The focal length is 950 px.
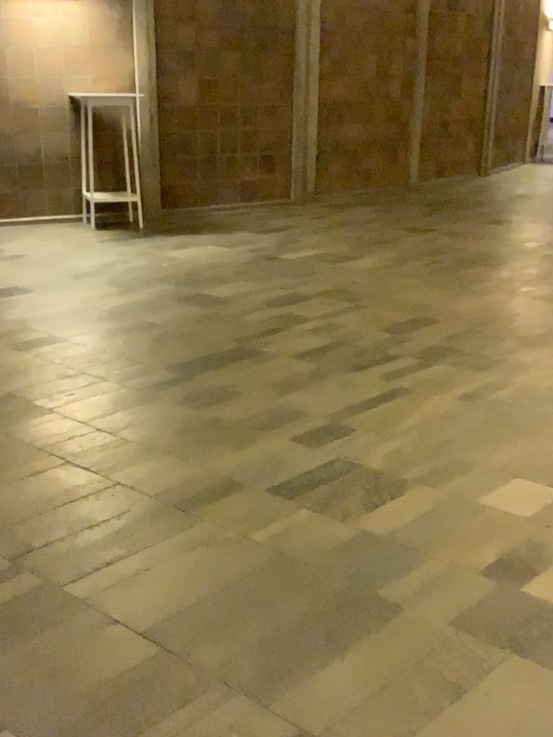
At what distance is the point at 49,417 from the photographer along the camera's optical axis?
4.08m

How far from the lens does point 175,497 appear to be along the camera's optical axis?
3328 mm

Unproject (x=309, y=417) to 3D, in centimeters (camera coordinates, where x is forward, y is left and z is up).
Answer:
(411, -14, -21)

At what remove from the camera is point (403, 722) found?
7.07ft

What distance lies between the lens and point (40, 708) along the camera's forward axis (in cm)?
219

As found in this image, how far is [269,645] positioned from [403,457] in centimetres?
138

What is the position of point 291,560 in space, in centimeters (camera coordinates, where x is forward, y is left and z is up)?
(291, -5, -59)

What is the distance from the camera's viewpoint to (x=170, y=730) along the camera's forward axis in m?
2.12

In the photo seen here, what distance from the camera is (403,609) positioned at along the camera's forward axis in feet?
8.64

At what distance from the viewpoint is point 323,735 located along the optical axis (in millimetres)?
2112

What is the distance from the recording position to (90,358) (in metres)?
4.91

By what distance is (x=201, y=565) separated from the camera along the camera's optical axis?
2.88 meters

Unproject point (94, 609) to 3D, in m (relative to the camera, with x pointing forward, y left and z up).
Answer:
(2.62, 0.51, -0.67)
